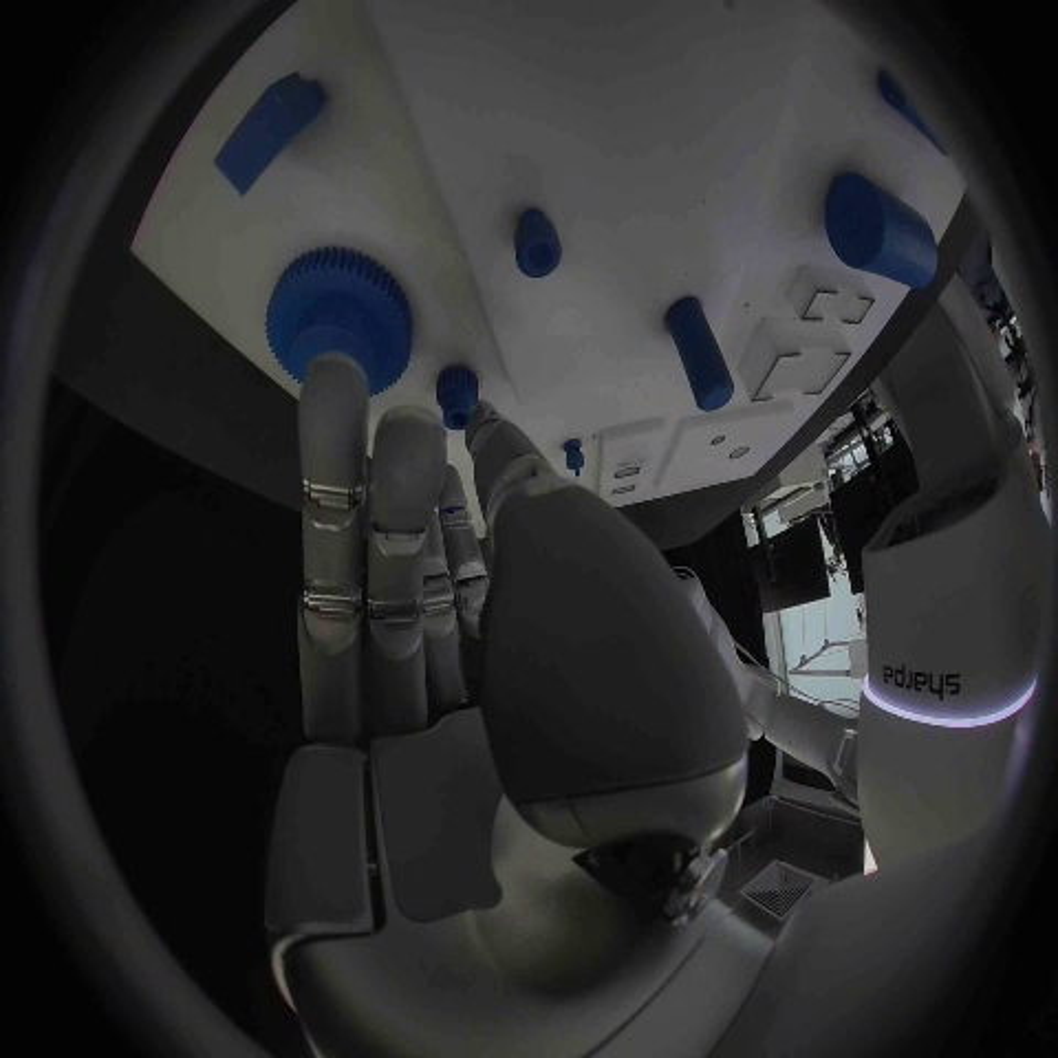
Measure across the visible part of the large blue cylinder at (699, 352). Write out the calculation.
Physical size ≈ 3.9 cm
Edge pixels: (681, 301), (719, 407)
Size in the image = √((719 − 681)² + (407 − 301)²) = 113 px
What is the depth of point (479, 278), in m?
0.09
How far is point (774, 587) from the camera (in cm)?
124.9
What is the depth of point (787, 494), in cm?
127.0
